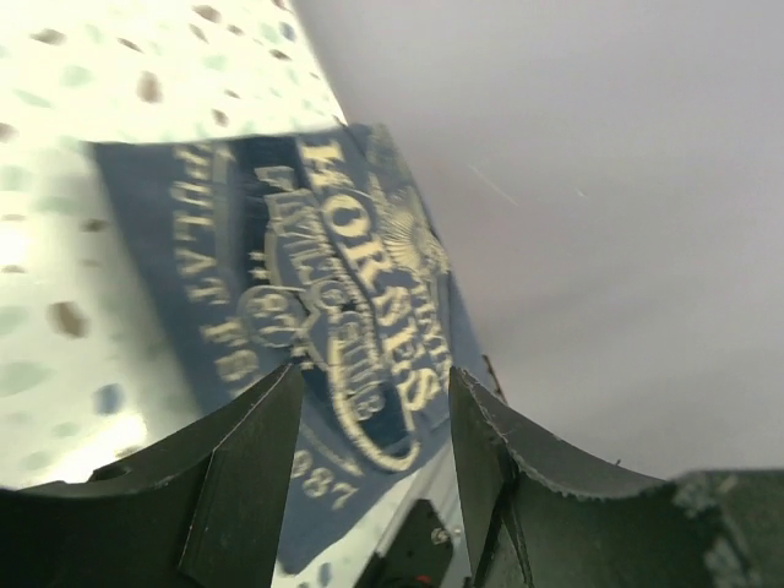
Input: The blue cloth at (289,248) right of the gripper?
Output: no
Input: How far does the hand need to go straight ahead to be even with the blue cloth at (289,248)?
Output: 5.4 inches from the fingertips.
